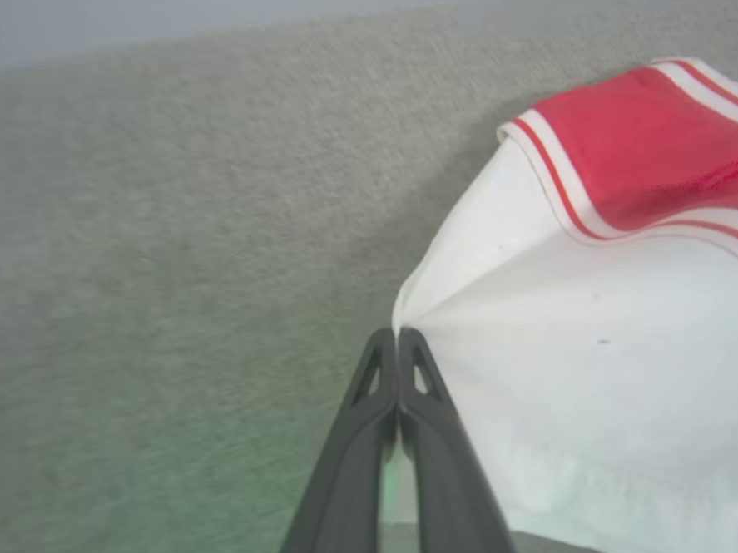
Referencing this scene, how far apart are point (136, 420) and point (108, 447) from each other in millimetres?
11

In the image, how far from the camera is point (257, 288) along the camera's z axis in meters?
0.14

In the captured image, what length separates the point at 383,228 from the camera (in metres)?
0.15

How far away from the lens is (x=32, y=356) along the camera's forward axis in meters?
0.13

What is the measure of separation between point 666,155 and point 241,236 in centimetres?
16.5

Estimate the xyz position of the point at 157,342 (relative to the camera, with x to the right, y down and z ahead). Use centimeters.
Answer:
(-6.6, 2.0, 13.2)

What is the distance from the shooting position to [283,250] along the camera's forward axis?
14.3 centimetres

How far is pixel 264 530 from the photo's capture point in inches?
4.95

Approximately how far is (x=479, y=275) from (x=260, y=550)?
0.11m

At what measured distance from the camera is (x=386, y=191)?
152mm

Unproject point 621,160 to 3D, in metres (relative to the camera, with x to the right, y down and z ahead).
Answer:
(0.099, -0.046, 0.150)

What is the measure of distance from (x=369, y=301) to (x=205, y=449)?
0.223 ft

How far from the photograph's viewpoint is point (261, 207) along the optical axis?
0.14 metres

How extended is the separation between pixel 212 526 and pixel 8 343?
83 mm

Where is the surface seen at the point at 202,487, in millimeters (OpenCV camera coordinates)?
(-50, 64, 126)

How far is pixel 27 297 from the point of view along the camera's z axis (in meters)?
0.13

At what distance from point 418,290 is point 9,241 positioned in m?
0.13

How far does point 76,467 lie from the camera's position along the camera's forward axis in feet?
0.41
